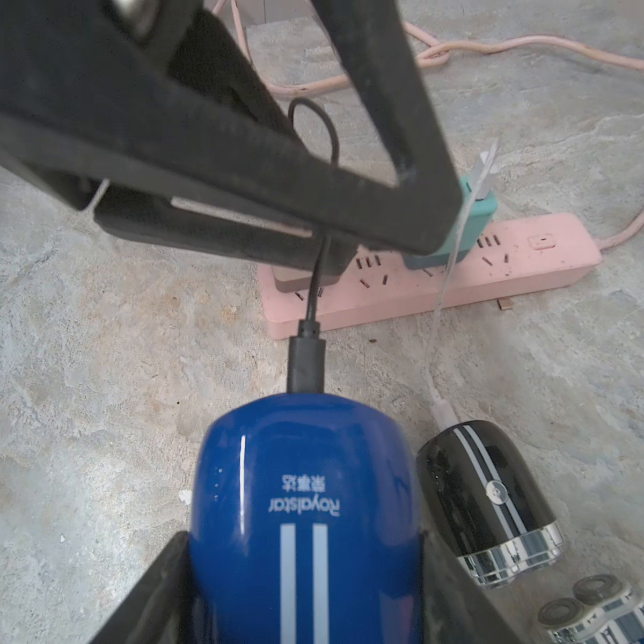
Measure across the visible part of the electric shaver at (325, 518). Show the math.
Actual size ≈ 5.2 cm
Edges: (191, 518), (417, 518)
Apparent size = 417 - 191 = 226 px
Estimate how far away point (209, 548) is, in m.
0.08
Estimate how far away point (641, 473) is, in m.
0.21
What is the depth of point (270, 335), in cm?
23.7
